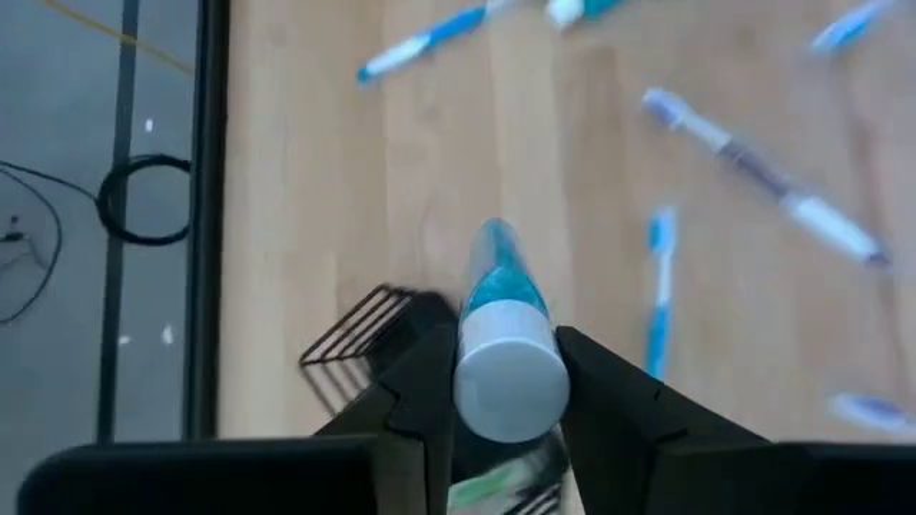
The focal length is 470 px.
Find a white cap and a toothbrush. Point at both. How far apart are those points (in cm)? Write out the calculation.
White cap: at (510, 371), depth ≈ 8.2 cm
Toothbrush: at (806, 208), depth ≈ 30.1 cm
Offset in the image plane ≈ 22.4 cm
Depth offset = 30.1 - 8.2 = 21.9 cm
Distance = √(offset in the image plane² + depth offset²) = √(22.4² + 21.9²) = 31.3 cm
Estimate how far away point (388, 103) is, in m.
0.389
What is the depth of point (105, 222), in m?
1.438
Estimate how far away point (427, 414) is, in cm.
6.6
